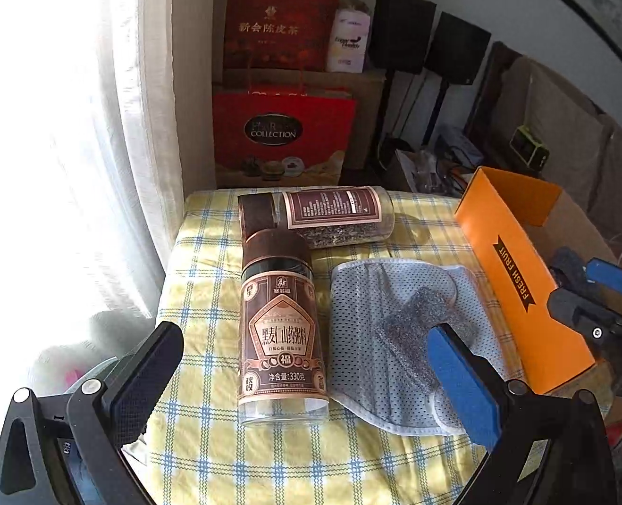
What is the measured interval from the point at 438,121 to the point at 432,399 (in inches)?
44.22

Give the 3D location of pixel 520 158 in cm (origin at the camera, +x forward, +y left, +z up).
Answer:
(69.3, -65.0, 28.2)

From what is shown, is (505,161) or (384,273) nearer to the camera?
(384,273)

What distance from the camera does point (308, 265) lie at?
0.828 feet

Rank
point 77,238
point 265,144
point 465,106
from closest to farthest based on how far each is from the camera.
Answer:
point 77,238 → point 265,144 → point 465,106

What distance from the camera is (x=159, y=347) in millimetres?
85

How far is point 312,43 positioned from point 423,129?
679 mm

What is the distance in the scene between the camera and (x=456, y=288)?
0.981ft

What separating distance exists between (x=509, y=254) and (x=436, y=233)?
0.114 meters

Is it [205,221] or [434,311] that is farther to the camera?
[205,221]

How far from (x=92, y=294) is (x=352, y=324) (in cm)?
37.4

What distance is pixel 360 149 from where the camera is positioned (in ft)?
2.373

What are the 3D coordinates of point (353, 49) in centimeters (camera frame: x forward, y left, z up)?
(55.7, -10.3, 47.3)

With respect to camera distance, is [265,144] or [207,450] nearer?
[207,450]

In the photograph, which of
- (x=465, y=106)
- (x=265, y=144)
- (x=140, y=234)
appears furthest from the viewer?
(x=465, y=106)

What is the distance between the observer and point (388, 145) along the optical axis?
100.4 cm

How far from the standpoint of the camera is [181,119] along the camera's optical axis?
0.293 metres

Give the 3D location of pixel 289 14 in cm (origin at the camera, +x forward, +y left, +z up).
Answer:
(43.7, 4.1, 47.4)

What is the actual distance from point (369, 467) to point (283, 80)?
0.649 meters

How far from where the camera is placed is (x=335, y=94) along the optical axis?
530mm

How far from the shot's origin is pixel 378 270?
30.3 cm

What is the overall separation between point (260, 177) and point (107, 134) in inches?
17.09

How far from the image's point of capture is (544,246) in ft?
1.306
